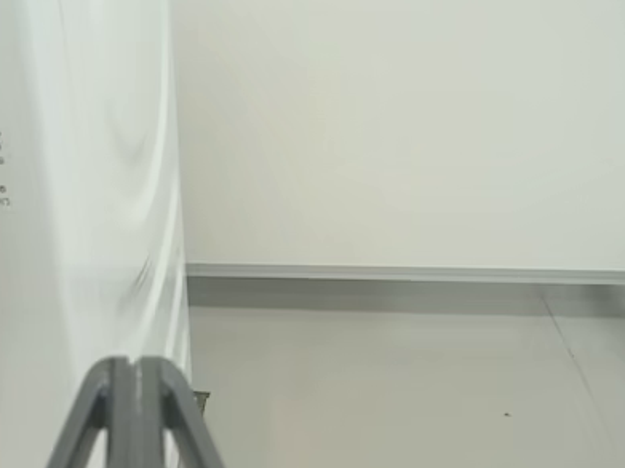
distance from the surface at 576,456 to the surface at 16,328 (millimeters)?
Best guess: 688 millimeters.
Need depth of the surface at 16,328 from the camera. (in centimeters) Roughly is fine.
Maybe 39 centimeters.
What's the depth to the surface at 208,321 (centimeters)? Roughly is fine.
The depth is 116 centimeters.
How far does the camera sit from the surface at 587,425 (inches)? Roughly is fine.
Maybe 37 inches.
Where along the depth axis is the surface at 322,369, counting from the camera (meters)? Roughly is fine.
1.04 meters from the camera.
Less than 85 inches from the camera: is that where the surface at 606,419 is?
Yes.
